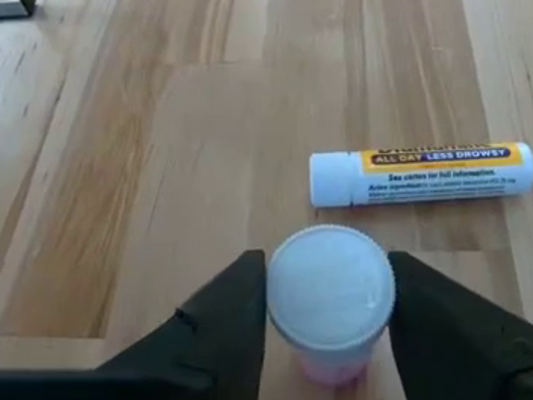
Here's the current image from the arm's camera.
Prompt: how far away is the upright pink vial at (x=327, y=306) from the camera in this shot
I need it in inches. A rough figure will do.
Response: approximately 4in

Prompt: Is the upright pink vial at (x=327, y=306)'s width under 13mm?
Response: no

